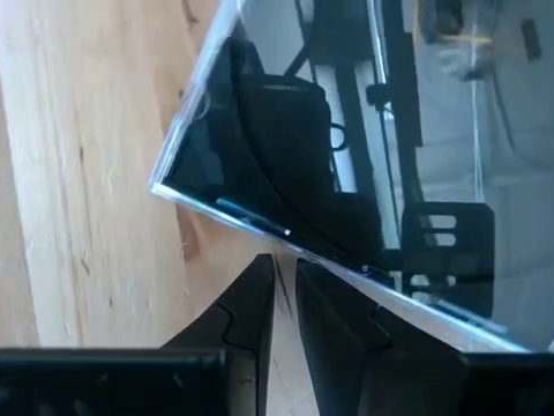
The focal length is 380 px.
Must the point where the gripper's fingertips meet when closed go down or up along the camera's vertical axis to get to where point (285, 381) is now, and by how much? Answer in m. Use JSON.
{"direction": "down", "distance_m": 0.032}

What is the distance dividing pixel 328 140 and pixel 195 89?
4.5 cm

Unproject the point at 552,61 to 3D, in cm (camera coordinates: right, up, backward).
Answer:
(9.3, 4.9, -13.0)

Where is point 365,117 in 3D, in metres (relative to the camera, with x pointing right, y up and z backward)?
(0.029, 0.030, -0.124)

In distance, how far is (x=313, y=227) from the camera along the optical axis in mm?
121

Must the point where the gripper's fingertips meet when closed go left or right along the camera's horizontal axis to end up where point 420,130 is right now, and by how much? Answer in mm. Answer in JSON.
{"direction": "right", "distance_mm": 43}

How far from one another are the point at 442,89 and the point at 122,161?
0.348 feet

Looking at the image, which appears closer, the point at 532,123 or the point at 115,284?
the point at 115,284

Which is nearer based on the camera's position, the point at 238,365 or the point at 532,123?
the point at 238,365

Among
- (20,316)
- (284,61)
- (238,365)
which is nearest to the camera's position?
(238,365)

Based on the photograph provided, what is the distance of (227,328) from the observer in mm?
64

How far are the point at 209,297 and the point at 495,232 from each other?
98 mm

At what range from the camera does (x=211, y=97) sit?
0.385 feet

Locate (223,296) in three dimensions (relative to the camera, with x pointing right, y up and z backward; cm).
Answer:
(-1.1, -1.8, -7.7)

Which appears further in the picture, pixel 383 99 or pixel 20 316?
pixel 383 99

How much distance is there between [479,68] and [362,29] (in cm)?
4.2

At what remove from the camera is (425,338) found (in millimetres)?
64

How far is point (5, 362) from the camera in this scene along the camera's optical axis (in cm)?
3.3

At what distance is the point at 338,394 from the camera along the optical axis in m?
0.073

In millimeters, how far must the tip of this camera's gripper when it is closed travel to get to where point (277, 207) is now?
22

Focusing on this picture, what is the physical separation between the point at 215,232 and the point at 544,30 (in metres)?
0.129

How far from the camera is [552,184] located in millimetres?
131

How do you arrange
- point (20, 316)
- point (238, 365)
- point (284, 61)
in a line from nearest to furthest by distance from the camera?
point (238, 365), point (20, 316), point (284, 61)

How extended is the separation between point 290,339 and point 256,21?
0.329ft

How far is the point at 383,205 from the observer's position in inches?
4.90

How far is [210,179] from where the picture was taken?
0.113 meters

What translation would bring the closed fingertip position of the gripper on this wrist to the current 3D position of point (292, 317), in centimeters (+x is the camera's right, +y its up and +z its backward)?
(0.0, -1.4, -0.7)
